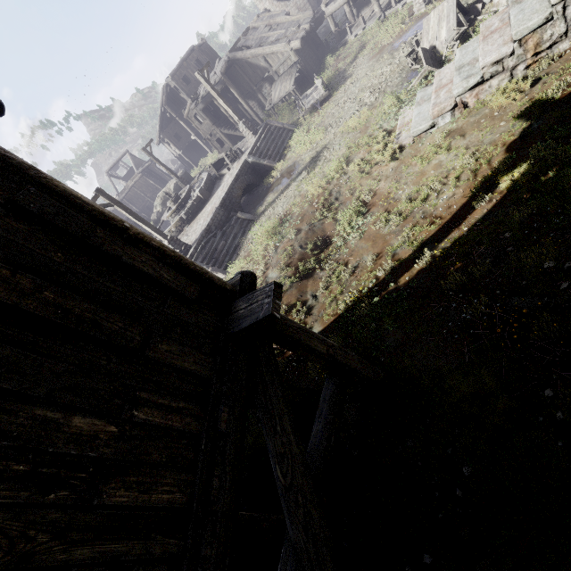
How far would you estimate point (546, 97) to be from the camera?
21.3ft

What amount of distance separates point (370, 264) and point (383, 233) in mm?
1220

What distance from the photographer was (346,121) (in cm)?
1424

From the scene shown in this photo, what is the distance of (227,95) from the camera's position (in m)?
27.1

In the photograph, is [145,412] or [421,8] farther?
[421,8]

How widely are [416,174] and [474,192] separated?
2.65m

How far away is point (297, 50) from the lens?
2250 centimetres

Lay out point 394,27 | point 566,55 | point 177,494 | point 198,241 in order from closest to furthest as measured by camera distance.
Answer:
point 177,494 → point 566,55 → point 198,241 → point 394,27

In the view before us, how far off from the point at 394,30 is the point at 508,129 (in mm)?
14948

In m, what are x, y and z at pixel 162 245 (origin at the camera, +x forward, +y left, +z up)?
(2.99, 1.28, 0.42)

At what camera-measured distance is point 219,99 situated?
1791cm

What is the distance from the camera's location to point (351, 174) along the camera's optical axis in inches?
449

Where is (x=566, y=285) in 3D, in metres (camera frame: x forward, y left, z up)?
(4.50, -4.42, 0.01)

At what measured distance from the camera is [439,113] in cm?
888

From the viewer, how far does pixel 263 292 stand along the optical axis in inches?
121

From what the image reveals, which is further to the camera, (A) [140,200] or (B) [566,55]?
(A) [140,200]

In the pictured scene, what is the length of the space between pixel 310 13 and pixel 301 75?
5227 millimetres

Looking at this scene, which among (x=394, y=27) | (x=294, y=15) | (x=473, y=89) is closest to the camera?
(x=473, y=89)

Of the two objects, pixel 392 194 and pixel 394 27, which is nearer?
pixel 392 194

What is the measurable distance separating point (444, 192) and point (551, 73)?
11.2 ft

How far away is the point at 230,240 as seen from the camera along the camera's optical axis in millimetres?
14938

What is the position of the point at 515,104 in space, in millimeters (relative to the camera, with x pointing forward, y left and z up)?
(7180, -5777, 4543)

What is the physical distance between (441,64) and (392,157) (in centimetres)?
435
